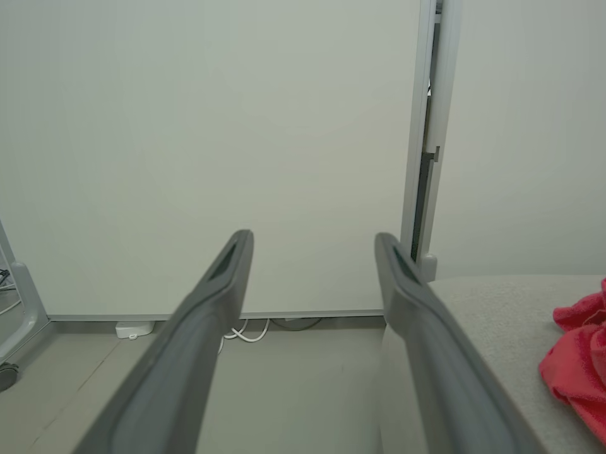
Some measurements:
How far does the camera sit from the seat located at (496,315)?
356 millimetres.
How far does the camera sit from the spot at (307,233)?
732 millimetres.
How far does the camera sit from the spot at (53,137)?
665 millimetres.
How far does the camera sit from the spot at (460,138)?
635 millimetres.
